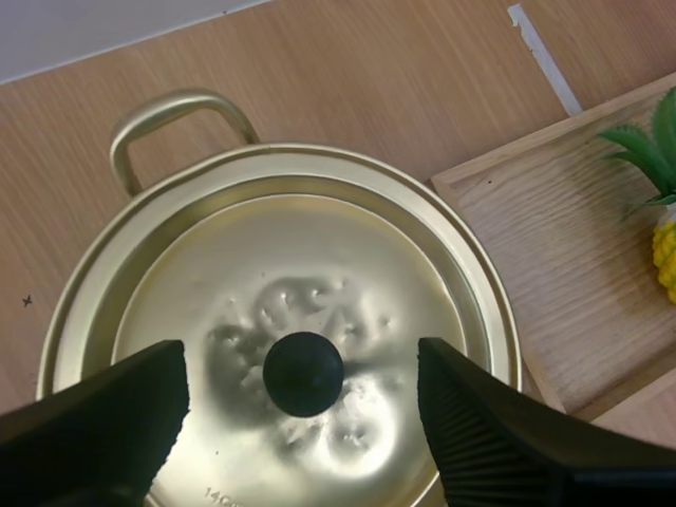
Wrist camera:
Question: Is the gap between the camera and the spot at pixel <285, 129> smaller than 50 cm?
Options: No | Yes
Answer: Yes

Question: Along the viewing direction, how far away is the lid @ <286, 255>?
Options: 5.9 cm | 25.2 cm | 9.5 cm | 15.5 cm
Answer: 15.5 cm

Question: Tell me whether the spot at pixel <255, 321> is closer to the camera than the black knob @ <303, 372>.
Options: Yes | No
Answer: No

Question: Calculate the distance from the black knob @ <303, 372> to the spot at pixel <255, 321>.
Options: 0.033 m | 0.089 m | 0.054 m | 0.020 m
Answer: 0.033 m

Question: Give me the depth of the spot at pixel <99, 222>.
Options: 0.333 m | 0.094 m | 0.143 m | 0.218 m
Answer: 0.218 m

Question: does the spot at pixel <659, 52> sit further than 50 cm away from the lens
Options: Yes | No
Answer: No

